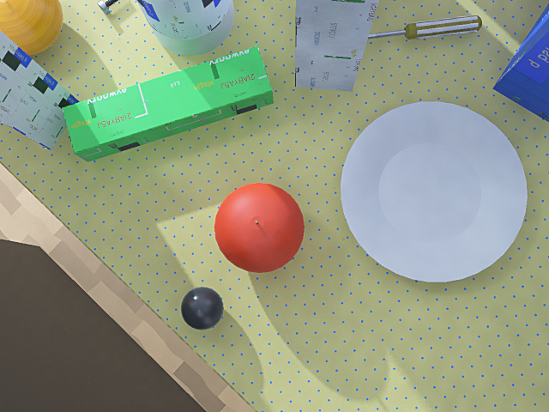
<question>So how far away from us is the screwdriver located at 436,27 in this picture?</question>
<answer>It's 0.60m away.</answer>
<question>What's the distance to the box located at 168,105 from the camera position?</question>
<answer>About 0.57m.</answer>
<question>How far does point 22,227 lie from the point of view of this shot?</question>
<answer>The camera is 1.49m from point 22,227.</answer>
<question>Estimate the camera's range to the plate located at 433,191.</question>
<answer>The depth is 0.59m.</answer>
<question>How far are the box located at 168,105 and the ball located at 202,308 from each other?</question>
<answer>Somewhere around 0.19m.</answer>
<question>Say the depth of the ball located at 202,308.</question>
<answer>It's roughly 0.55m from the lens.</answer>
